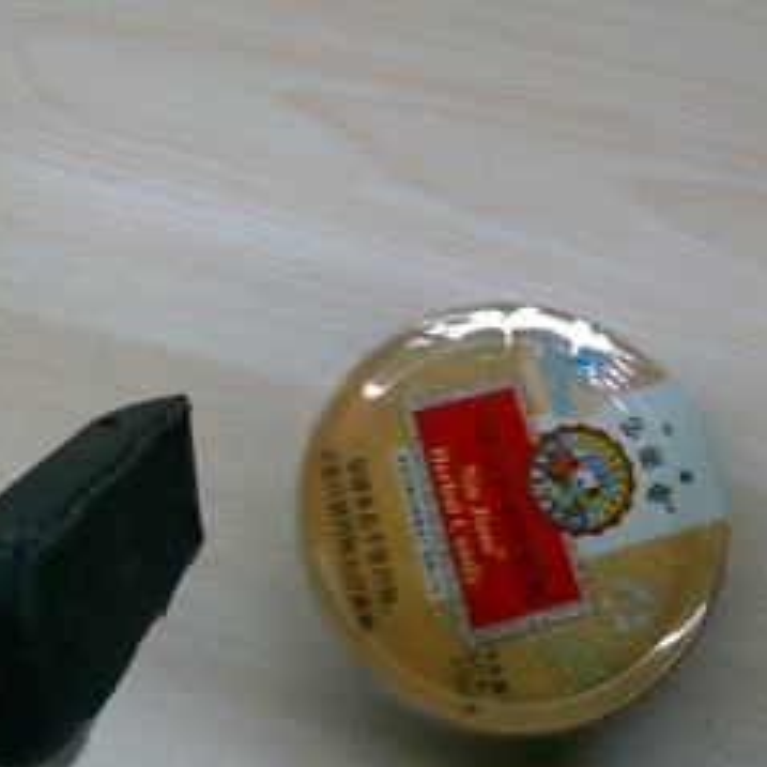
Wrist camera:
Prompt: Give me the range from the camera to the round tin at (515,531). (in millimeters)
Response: 112

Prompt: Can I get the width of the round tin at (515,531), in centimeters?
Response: 6.8

